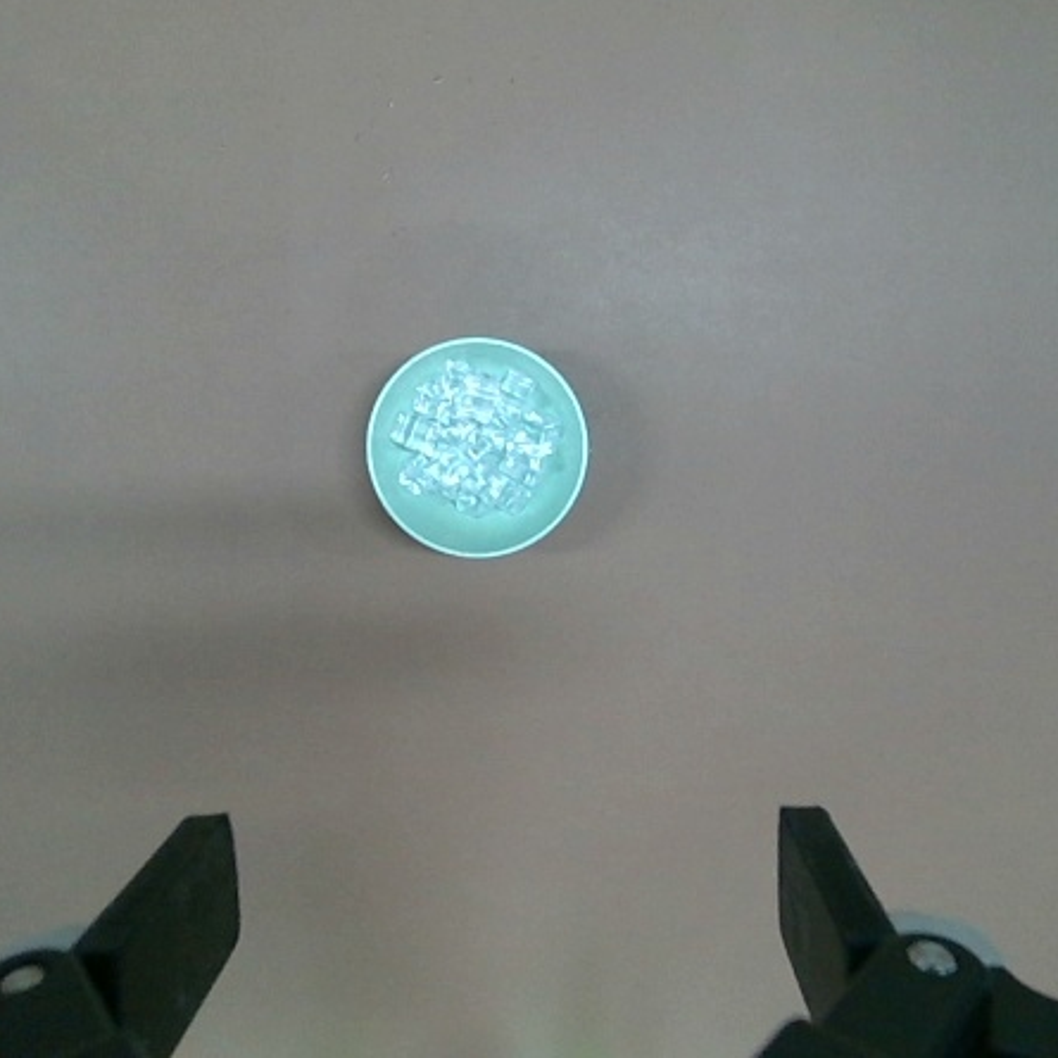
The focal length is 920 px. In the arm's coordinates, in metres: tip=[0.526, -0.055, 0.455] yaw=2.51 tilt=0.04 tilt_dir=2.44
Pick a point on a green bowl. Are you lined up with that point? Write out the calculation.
Green bowl: at (471, 536)
Where the gripper would land: (518, 504)
Offset right in the picture ≈ -0.030 m
Offset up in the picture ≈ -0.018 m
Picture right, in the arm's axes = (cos(yaw), sin(yaw)) = (cos(2.51), sin(2.51)) = (-0.807, 0.590)
Picture up, in the arm's axes = (-sin(yaw), cos(yaw)) = (-0.590, -0.807)
Move = offset right × picture right + offset up × picture up = -0.030 × (-0.807, 0.590) + (-0.018) × (-0.590, -0.807) = (0.035, -0.003) m
Target = tip + move = (0.526, -0.055) + (0.035, -0.003) = (0.561, -0.058) m
Length of the move = √(0.035² + (-0.003)²) = 0.035 m
Lined up (within 0.02 m)? 0.035 ≥ 0.02, so no
